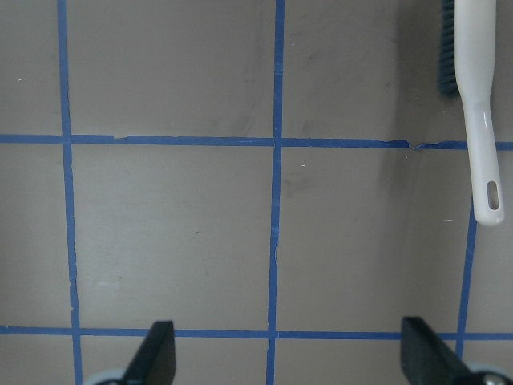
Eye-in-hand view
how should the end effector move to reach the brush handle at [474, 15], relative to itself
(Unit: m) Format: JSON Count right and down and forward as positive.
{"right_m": 0.200, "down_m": -0.212, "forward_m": 0.220}
